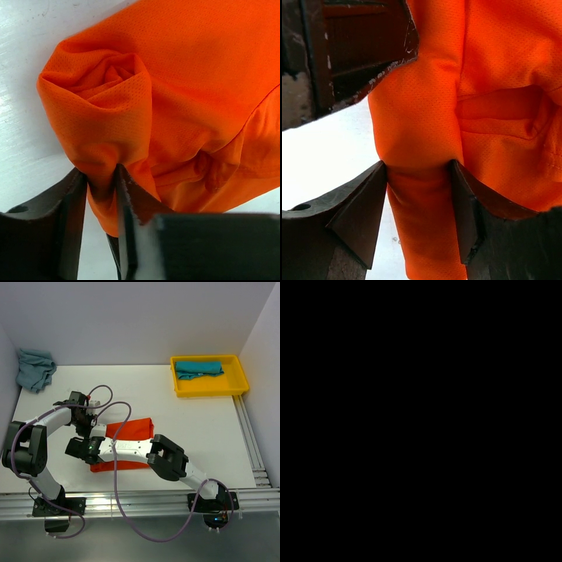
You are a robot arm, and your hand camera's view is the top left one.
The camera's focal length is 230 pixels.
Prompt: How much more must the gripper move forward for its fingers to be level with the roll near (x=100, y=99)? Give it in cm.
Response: 1.4 cm

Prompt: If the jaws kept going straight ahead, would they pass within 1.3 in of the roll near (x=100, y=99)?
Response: No

